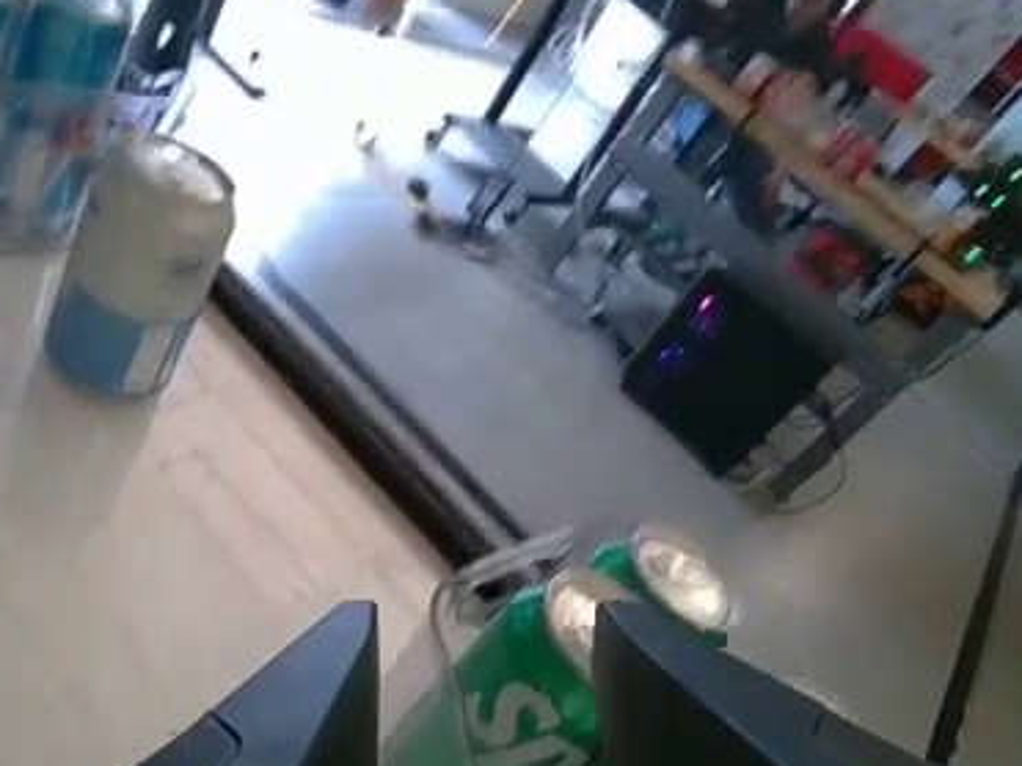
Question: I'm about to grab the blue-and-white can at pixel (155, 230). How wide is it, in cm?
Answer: 6.1

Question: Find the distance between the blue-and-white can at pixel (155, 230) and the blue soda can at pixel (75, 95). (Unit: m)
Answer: 0.129

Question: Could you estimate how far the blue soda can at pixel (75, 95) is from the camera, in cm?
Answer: 46.0

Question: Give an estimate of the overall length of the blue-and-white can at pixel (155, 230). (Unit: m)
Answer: 0.124

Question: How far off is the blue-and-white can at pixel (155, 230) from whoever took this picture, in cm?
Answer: 39.2

